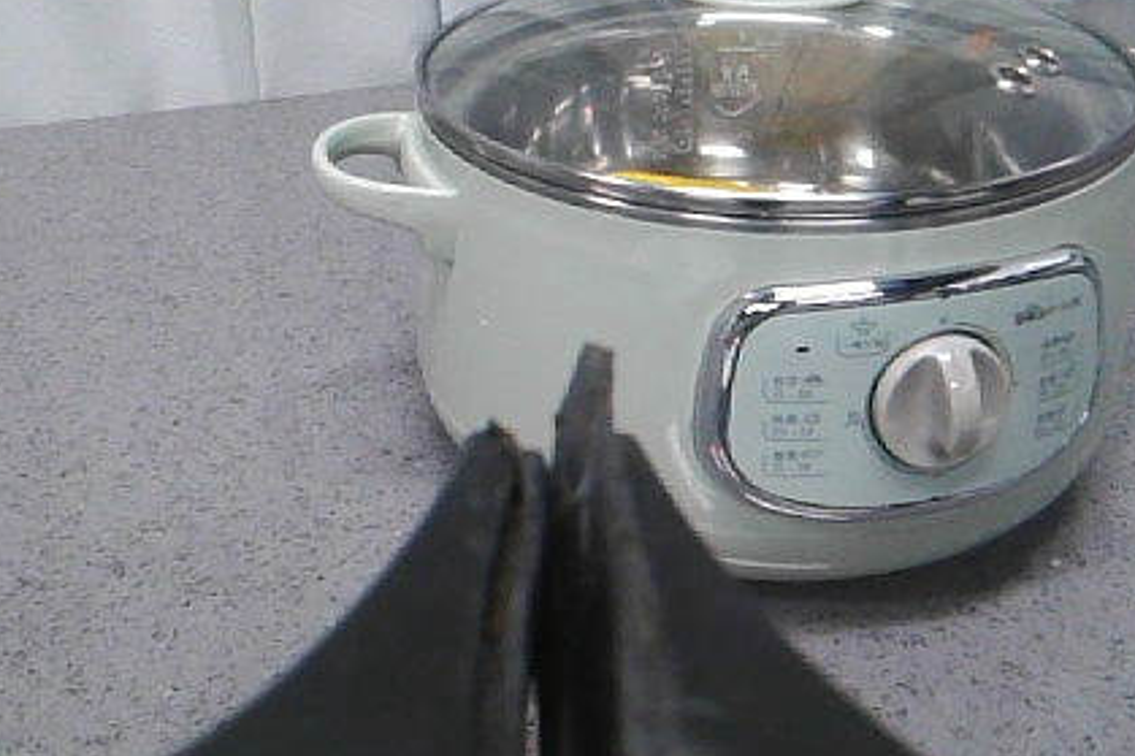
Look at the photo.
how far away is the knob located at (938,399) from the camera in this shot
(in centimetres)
It's roughly 36.3 centimetres from the lens.
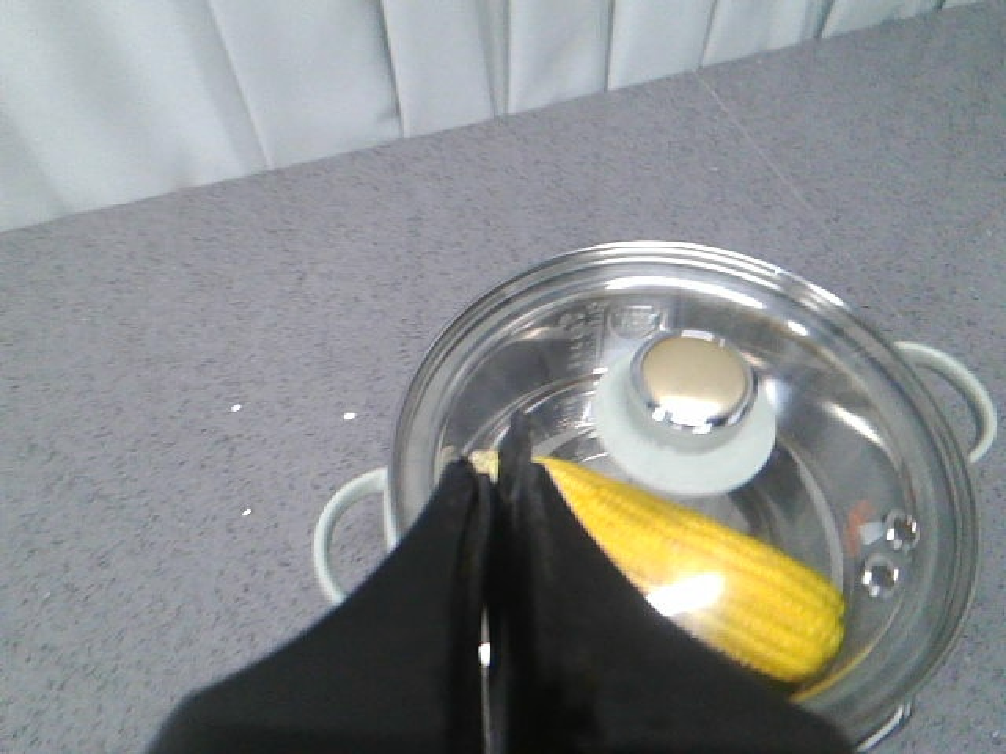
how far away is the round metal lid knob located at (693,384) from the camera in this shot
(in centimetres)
It's roughly 28.2 centimetres from the lens.
